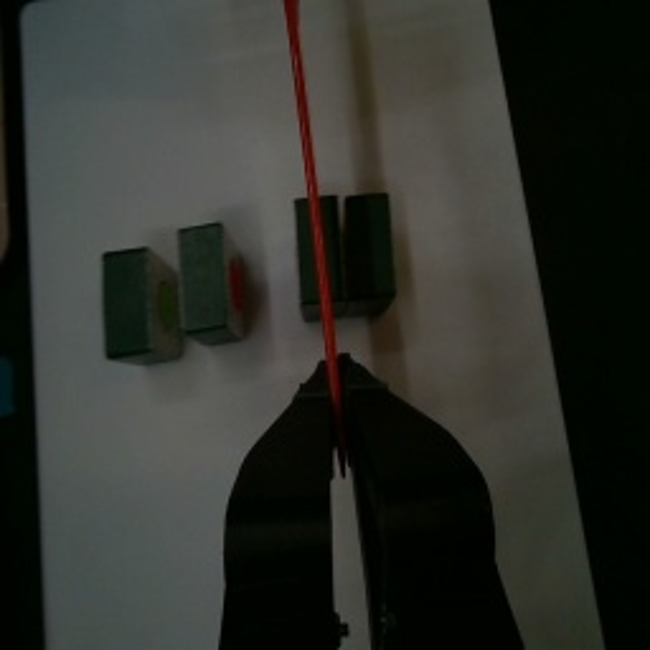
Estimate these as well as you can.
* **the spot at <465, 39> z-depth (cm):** 21.0
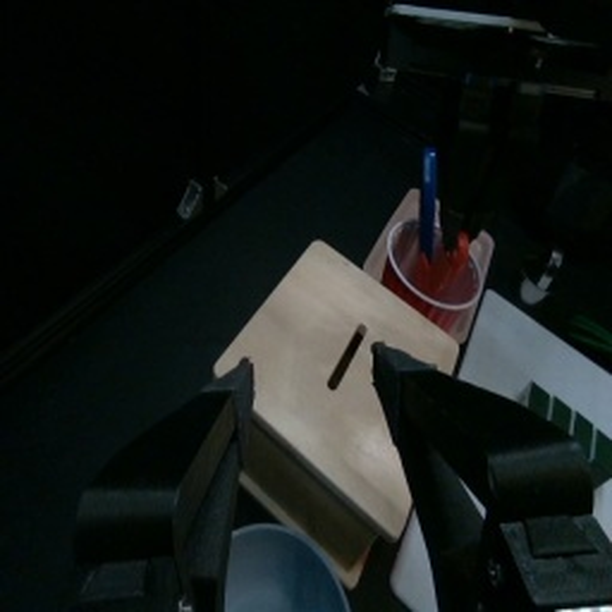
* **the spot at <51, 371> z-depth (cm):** 34.6
